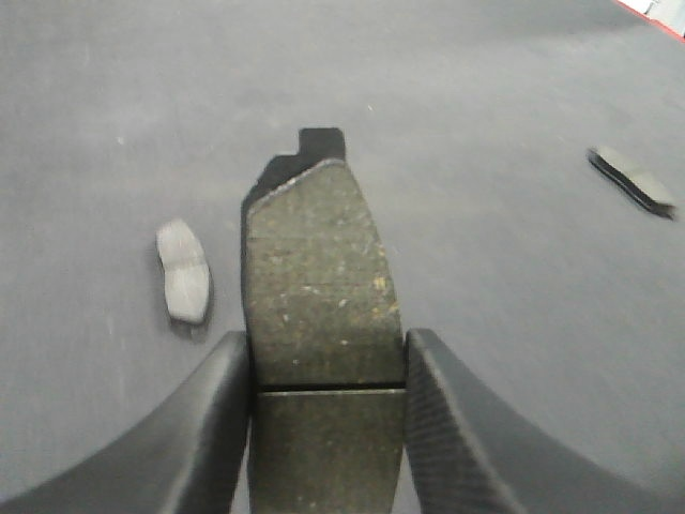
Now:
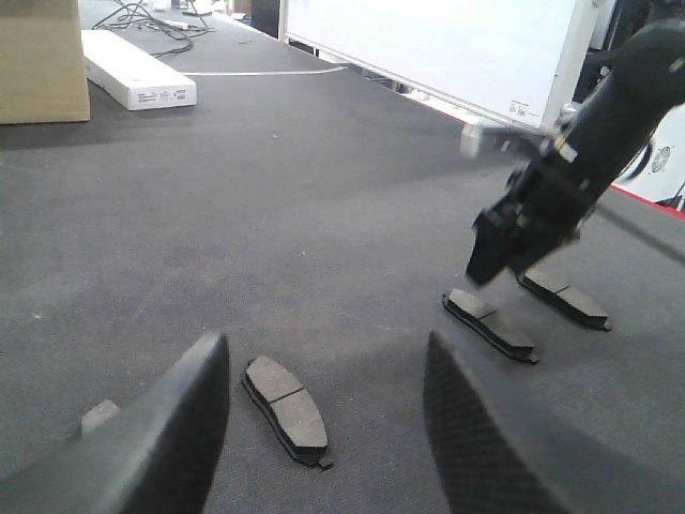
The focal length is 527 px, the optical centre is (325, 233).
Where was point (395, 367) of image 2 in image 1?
[442, 227]
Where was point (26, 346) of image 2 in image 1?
[111, 165]
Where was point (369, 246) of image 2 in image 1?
[438, 107]
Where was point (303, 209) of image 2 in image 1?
[376, 61]
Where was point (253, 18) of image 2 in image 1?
out of view
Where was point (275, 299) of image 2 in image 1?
hidden
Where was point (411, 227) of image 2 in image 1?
[487, 91]
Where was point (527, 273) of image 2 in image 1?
[600, 151]
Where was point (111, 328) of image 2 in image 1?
[185, 159]
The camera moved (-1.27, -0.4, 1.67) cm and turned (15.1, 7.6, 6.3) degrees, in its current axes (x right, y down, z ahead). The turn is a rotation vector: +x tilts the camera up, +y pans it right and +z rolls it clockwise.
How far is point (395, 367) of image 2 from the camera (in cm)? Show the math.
Same point in image 1: (442, 227)
Lens distortion: small
With the camera's turn undone = (442, 227) rotated by (-15.1, -7.6, -6.3) degrees = (379, 358)
Shift in x = 379 - 395 = -16 px
Pixels from centre = 379 - 325 = 54 px
Depth = (focal length × move right - pixels from centre × move ahead) / shift = (527 × (-1.27) - 54 × 1.67) / (-16) = (-669.29 - 90.18) / (-16) = -759.47 / (-16) = 47.5 cm
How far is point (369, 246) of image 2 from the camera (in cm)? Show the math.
Same point in image 1: (438, 107)
Lens distortion: small
With the camera's turn undone = (438, 107) rotated by (-15.1, -7.6, -6.3) degrees = (358, 242)
Shift in x = 358 - 369 = -11 px
Pixels from centre = 358 - 325 = 33 px
Depth = (focal length × move right - pixels from centre × move ahead) / shift = (527 × (-1.27) - 33 × 1.67) / (-11) = (-669.29 - 55.11) / (-11) = -724.4 / (-11) = 65.9 cm
